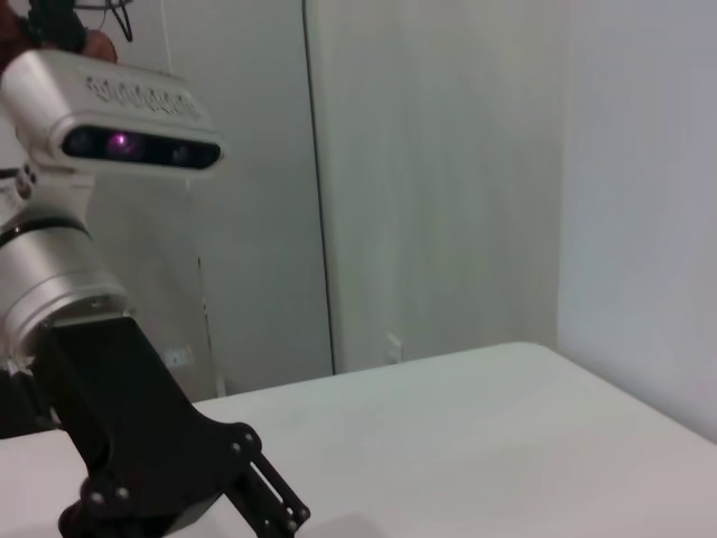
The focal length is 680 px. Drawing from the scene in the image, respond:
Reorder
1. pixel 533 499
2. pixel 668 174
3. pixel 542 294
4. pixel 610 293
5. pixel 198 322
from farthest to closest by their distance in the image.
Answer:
pixel 198 322, pixel 542 294, pixel 610 293, pixel 668 174, pixel 533 499

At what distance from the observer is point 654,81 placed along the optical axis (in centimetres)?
55.7

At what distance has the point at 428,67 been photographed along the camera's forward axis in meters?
1.294

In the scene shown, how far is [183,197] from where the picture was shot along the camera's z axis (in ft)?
6.637

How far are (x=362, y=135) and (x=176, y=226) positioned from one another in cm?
71.3

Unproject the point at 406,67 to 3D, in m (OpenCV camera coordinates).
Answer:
(0.082, -0.411, 1.380)

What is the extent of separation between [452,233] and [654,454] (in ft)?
2.669

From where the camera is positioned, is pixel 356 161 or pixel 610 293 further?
pixel 356 161

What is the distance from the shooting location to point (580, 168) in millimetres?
660

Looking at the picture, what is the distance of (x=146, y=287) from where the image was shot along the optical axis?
2.101 m

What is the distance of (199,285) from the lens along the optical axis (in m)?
2.118

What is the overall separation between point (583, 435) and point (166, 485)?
40.7cm

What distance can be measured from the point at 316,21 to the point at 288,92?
8.98 inches

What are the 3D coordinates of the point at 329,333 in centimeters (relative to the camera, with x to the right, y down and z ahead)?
(-11.9, 20.7, 223.4)

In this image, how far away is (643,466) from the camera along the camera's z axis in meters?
0.527

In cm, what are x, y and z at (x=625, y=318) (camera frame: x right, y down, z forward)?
(24.3, 4.5, 63.8)

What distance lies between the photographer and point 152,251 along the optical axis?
2.067 metres

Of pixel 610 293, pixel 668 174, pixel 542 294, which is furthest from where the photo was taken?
pixel 542 294

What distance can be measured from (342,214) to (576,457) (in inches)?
56.05

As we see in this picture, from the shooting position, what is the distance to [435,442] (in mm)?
572

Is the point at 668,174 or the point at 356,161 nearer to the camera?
the point at 668,174

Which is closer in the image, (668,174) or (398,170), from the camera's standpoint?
(668,174)

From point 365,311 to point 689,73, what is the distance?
1.407 metres
